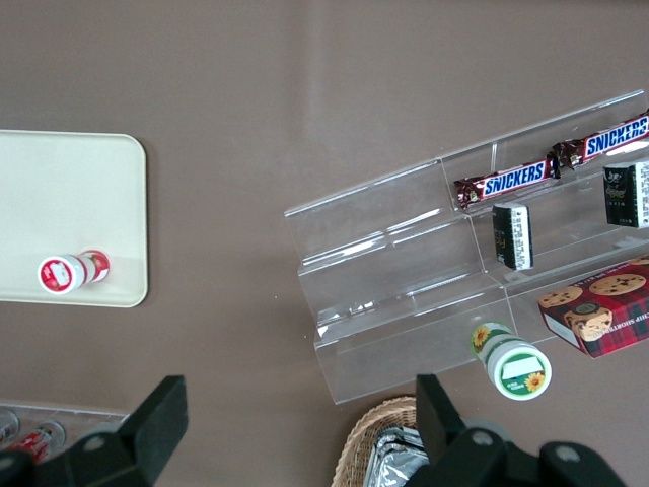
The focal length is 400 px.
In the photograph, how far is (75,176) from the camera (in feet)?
1.98

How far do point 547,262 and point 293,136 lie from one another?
395 mm

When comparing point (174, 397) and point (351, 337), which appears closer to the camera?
point (174, 397)

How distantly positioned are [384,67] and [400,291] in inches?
12.47

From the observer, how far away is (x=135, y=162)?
0.59 metres

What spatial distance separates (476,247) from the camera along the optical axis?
0.58 meters

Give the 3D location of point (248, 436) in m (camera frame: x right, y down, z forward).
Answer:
(-0.130, 0.313, 0.644)

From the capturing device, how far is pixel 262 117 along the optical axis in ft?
1.87

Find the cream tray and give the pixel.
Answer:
[62,194]

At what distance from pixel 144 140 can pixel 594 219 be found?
0.65 metres

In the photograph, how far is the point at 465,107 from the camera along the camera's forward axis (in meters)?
0.56

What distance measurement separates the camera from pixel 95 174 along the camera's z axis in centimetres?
59.9

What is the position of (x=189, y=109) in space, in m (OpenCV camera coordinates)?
(-0.202, -0.188, 0.576)

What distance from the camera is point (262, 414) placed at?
2.089 ft

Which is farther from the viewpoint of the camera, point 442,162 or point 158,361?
point 158,361

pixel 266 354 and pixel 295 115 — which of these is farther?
pixel 266 354

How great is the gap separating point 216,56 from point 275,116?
0.374 feet

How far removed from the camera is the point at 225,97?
570mm
